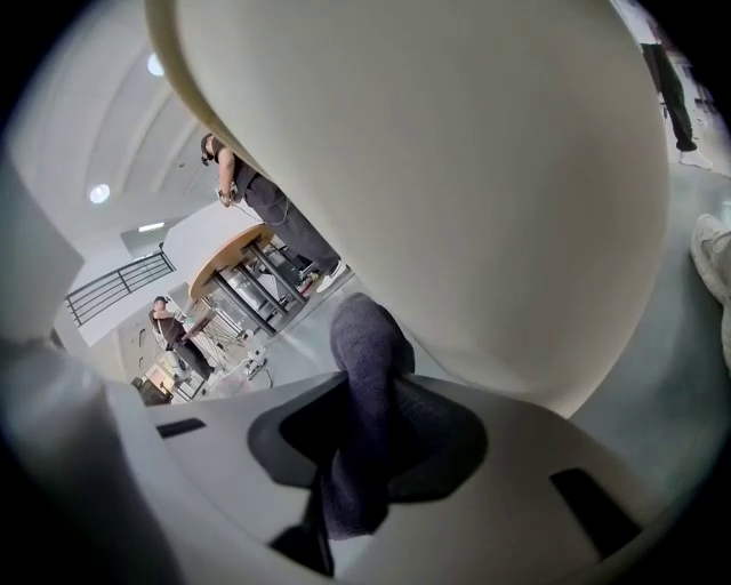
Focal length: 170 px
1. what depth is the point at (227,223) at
The camera is 3.079 m from the point at (227,223).
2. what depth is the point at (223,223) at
The camera is 3.058 m from the point at (223,223).
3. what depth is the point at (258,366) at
The camera is 0.914 m from the point at (258,366).
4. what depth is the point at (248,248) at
The camera is 1.339 m from the point at (248,248).
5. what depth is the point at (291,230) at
The camera is 1.091 m from the point at (291,230).
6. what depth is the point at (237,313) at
The camera is 2.132 m from the point at (237,313).
